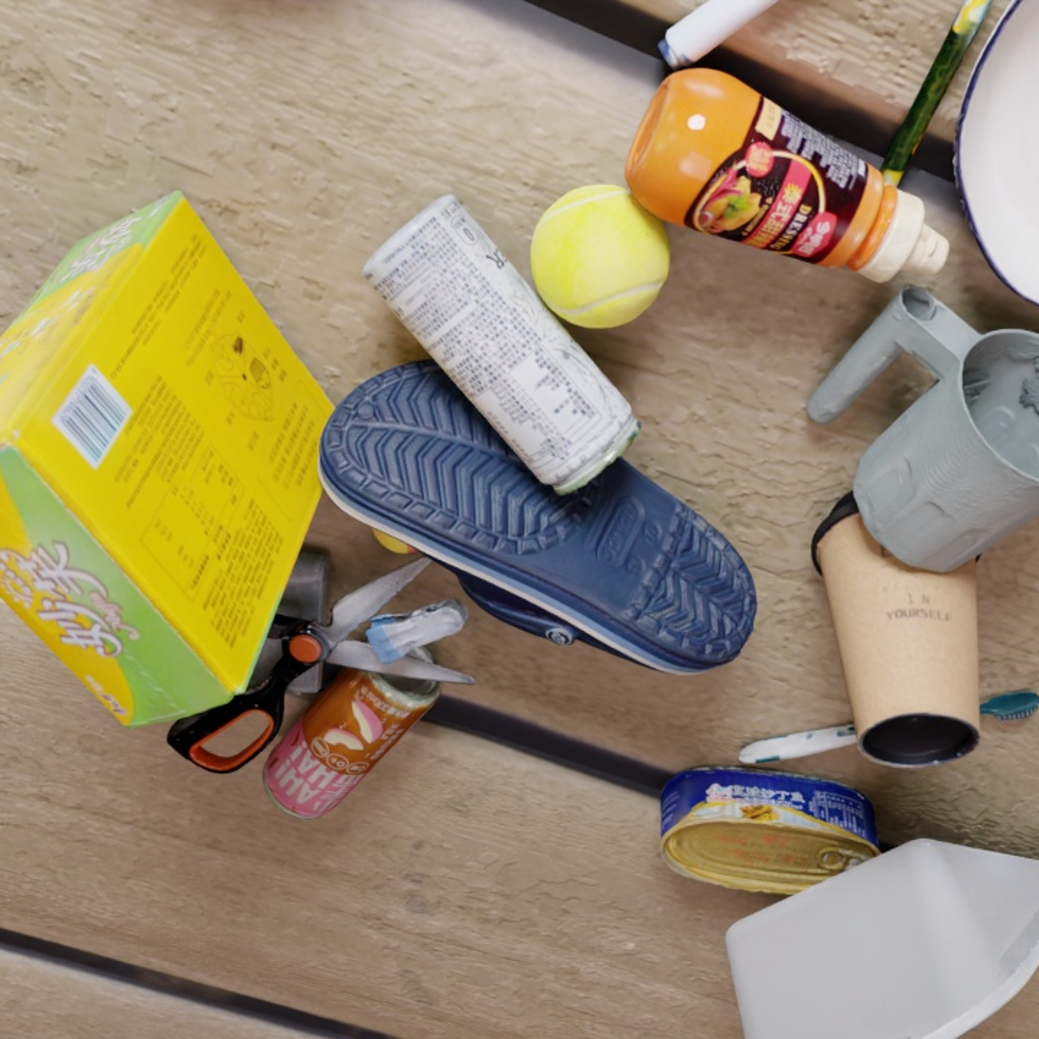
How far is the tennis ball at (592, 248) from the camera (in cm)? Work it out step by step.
Edge pixels: (600, 184), (600, 329)
True size across the view ≈ 6.7 cm
Size in the image = 329 − 184 = 145 px
Focal length ≈ 1320 px
Depth = focal length × true size ÷ size in the image = 1320 × 6.7 ÷ 145 = 61.0 cm
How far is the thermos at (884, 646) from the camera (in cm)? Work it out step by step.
Edge pixels: (851, 492), (918, 767)
True size across the view ≈ 15.1 cm
Size in the image = √((918 − 851)² + (767 − 492)²) = 283 px
Depth = focal length × true size ÷ size in the image = 1320 × 15.1 ÷ 283 = 70.4 cm
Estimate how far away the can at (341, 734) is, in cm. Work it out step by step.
Edge pixels: (407, 678), (281, 810)
True size across the view ≈ 11.7 cm
Size in the image = √((407 − 281)² + (810 − 678)²) = 182 px
Depth = focal length × true size ÷ size in the image = 1320 × 11.7 ÷ 182 = 84.9 cm
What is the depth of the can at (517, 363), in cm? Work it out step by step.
Edge pixels: (400, 227), (603, 467)
True size across the view ≈ 15.1 cm
Size in the image = √((603 − 400)² + (467 − 227)²) = 314 px
Depth = focal length × true size ÷ size in the image = 1320 × 15.1 ÷ 314 = 63.5 cm
